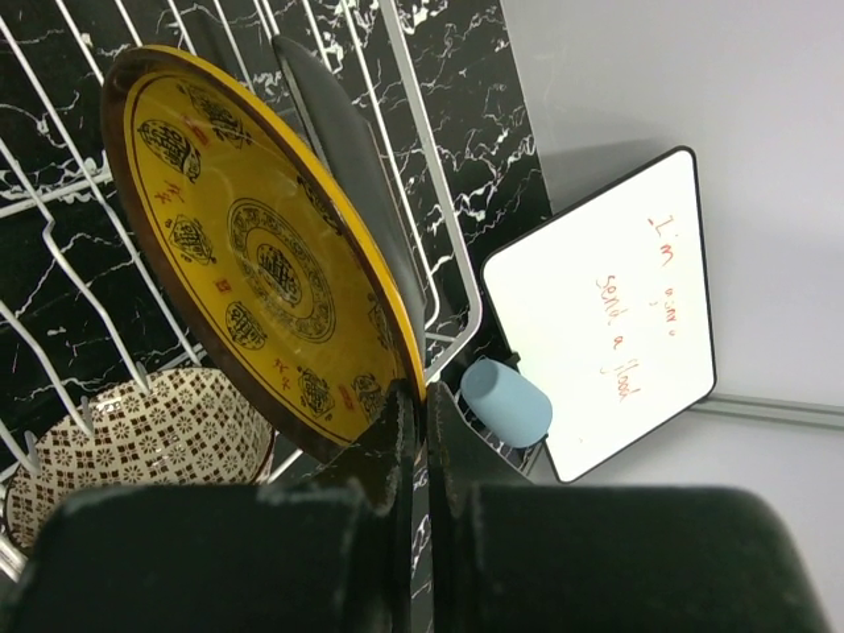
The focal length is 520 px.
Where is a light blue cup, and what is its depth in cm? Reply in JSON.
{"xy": [505, 401], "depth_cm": 56.5}
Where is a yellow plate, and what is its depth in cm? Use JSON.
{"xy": [259, 249], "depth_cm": 18.2}
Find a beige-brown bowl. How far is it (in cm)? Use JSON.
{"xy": [194, 431], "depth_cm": 28.6}
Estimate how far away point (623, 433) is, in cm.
77.5
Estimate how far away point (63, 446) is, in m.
0.254
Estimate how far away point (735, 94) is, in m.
0.569
